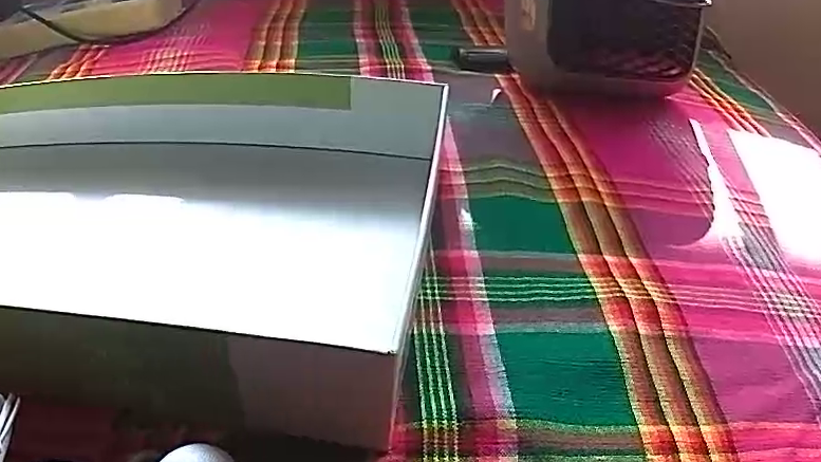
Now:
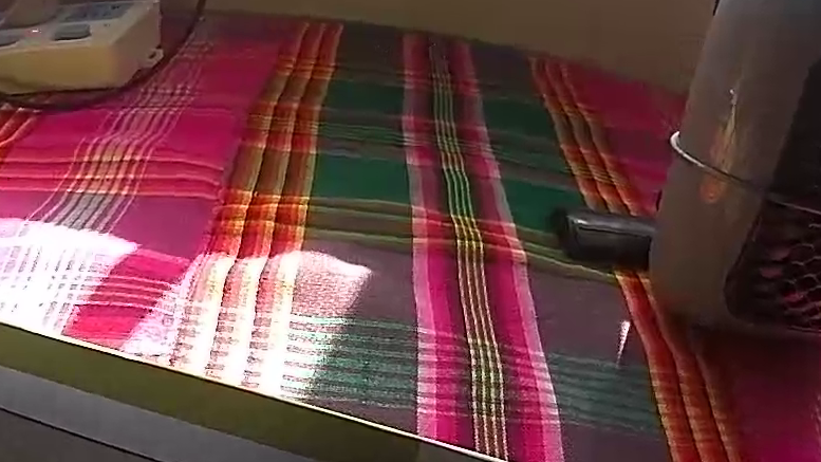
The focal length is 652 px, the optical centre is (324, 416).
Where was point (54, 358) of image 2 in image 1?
[165, 89]
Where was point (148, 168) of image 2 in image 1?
[192, 58]
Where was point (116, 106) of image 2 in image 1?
[159, 38]
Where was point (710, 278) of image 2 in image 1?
[538, 49]
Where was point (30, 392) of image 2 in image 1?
[147, 121]
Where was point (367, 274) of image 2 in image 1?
hidden
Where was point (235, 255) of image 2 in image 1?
hidden
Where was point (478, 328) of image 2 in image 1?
hidden
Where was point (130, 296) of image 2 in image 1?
hidden
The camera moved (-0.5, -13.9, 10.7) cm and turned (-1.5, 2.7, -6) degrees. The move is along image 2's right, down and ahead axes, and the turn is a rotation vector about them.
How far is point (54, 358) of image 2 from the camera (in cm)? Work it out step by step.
Match in image 1: (165, 89)
Lens distortion: too large to triangulate
Depth by eye ≈ 13.1 cm
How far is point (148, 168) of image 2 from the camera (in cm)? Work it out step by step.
Match in image 1: (192, 58)
Lens distortion: too large to triangulate
Depth by eye ≈ 23.1 cm
